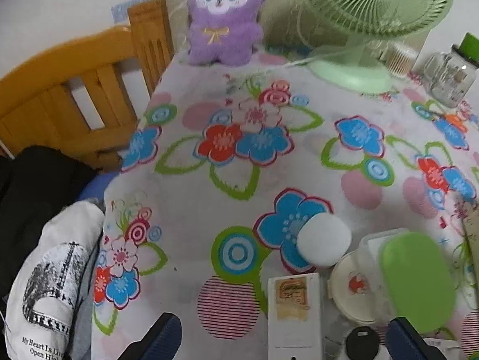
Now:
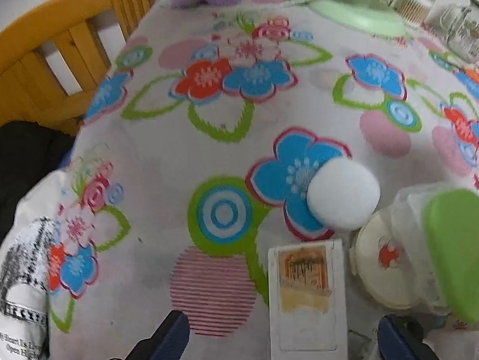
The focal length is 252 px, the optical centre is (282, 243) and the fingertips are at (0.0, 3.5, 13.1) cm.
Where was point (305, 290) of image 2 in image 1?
[292, 306]
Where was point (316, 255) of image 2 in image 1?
[300, 283]
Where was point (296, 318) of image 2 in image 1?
[286, 325]
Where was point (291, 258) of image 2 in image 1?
[284, 285]
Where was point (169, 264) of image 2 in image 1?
[197, 288]
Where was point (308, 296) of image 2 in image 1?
[294, 310]
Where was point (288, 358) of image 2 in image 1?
[279, 353]
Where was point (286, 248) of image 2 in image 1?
[280, 278]
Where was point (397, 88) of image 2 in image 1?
[376, 147]
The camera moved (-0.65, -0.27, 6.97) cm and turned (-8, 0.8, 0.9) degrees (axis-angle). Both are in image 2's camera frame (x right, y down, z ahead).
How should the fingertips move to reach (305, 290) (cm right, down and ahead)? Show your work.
In image 1: (292, 306)
Lens distortion: too large to triangulate
Estimated depth ~ 13.5 cm
Right of the camera = (x - centre x) * depth / focal length = (305 - 282) * 13.5 / 252 = 1.2 cm
Down from the camera = (y - centre y) * depth / focal length = (290 - 243) * 13.5 / 252 = 2.5 cm
Offset = (right, down, depth) - fingertips = (1.2, 2.5, 13.5) - (0.0, 3.5, 13.1) = (1.2, -1.0, 0.4) cm
Between the fingers? maybe
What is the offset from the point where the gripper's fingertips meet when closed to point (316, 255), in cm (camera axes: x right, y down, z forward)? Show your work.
In image 1: (300, 283)
Lens distortion: small
Corrected for the turn = (300, 283) rotated by (8, -0.8, -0.9) degrees = (297, 247)
Disparity in x = 297 - 316 = -19 px
Pixels from centre = 297 - 282 = 15 px
Depth = (focal length * move right - pixels from centre * move ahead) / disparity = (252 * (-0.65) - 15 * 6.97) / (-19) = (-163.8 - 104.55) / (-19) = -268.35 / (-19) = 14.1 cm
Right of the camera = (x - centre x) * depth / focal length = (316 - 282) * 14.1 / 252 = 1.9 cm
Down from the camera = (y - centre y) * depth / focal length = (255 - 243) * 14.1 / 252 = 0.7 cm
Offset = (right, down, depth) - fingertips = (1.9, 0.7, 14.1) - (0.0, 3.5, 13.1) = (1.9, -2.8, 1.0) cm
Between the fingers? no
